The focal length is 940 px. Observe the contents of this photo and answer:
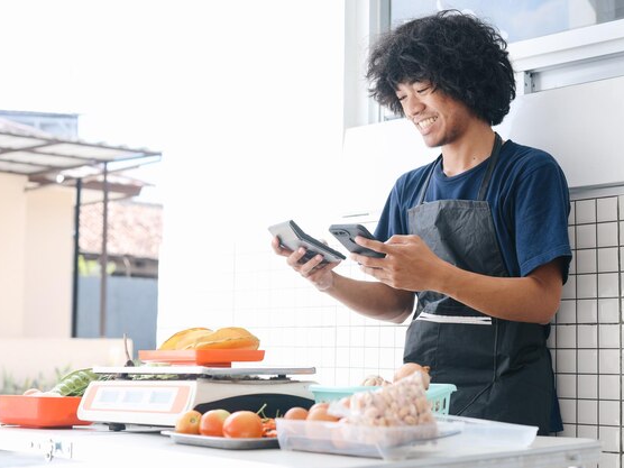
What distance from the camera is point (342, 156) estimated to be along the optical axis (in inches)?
113

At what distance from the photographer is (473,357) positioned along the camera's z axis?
85.8 inches

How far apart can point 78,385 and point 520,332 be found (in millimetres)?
1001

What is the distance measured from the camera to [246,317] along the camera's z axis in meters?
3.10

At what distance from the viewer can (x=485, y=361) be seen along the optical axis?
7.11 ft

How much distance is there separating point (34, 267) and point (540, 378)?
10444 millimetres

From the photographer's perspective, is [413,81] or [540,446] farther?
[413,81]

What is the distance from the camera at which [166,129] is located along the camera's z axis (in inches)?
135

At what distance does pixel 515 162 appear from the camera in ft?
7.24

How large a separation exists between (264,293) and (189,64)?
2.99 ft

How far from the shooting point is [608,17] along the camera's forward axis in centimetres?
241

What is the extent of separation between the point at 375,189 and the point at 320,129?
12.8 inches

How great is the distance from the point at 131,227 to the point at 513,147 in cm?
1354

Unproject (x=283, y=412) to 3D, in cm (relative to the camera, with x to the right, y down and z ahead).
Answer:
(-5, 34, 181)

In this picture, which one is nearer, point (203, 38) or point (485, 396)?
point (485, 396)

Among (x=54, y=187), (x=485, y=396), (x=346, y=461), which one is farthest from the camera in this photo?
(x=54, y=187)

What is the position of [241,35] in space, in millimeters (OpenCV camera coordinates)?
(-240, -679, 3225)

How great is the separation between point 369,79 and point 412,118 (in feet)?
0.74

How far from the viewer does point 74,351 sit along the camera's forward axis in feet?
33.6

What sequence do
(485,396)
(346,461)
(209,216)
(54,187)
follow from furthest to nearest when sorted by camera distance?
(54,187) → (209,216) → (485,396) → (346,461)

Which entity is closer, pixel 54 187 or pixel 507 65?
pixel 507 65

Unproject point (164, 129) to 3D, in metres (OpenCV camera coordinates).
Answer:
(-0.54, -0.38, 3.44)

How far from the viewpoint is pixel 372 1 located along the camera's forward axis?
2973 mm
